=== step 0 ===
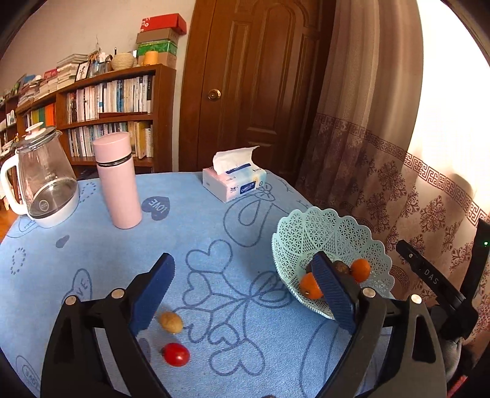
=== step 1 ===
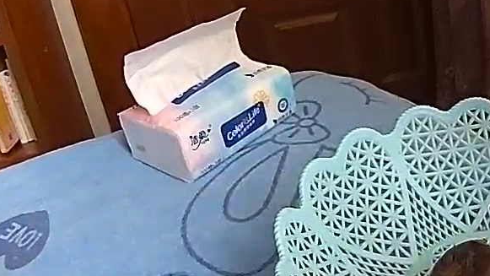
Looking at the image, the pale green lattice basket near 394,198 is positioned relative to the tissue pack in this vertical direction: down.
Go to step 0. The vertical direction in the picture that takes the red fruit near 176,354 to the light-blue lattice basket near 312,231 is up.
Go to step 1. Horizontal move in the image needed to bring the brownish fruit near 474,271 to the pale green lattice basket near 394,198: left.
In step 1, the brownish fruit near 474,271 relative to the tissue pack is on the right.
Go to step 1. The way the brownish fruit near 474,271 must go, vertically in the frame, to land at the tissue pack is up.
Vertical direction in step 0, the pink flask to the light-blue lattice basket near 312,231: down.
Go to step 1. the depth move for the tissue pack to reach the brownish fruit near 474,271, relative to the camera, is closer
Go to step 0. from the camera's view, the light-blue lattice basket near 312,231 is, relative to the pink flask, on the right.
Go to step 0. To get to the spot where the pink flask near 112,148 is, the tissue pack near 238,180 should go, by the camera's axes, 17.6 cm to the left, 3.0 cm up and 18.6 cm back.
